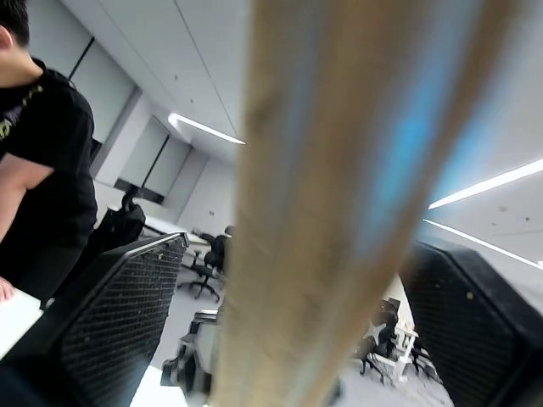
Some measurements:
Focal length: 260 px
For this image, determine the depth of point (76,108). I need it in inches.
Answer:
I'd estimate 30.2 inches.
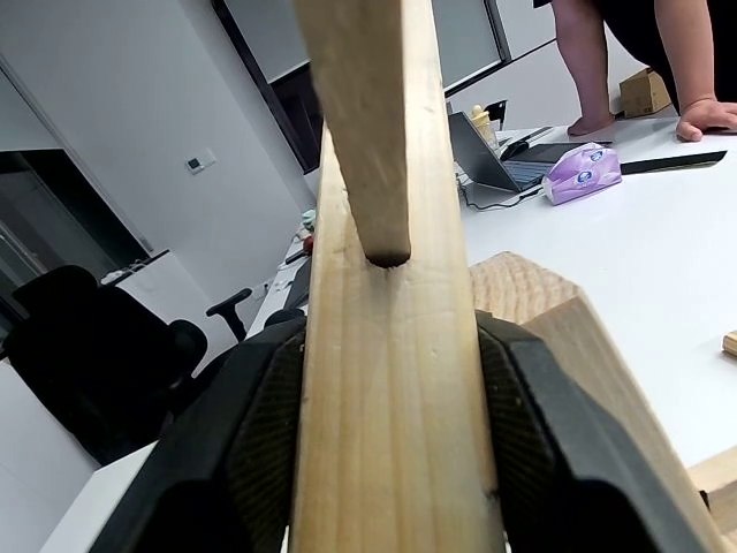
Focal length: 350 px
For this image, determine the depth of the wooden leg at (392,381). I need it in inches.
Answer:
I'd estimate 3.1 inches.
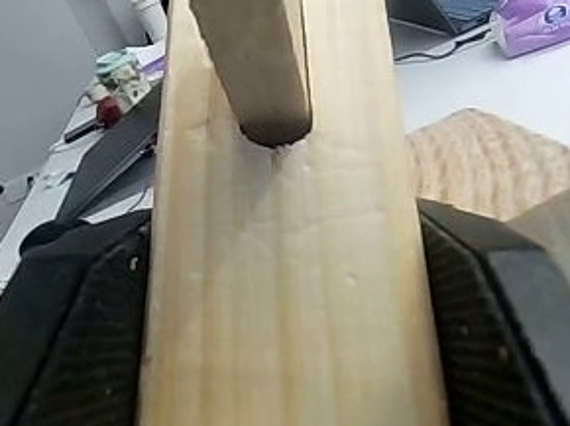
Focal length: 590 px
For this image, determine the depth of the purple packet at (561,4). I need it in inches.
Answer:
I'd estimate 26.9 inches.
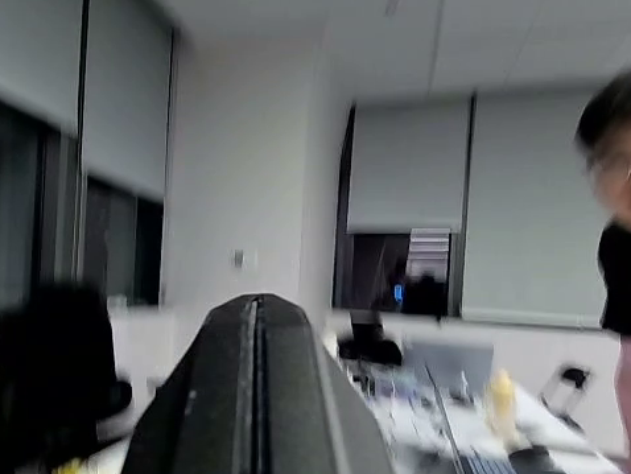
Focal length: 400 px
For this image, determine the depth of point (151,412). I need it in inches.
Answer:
I'd estimate 2.4 inches.
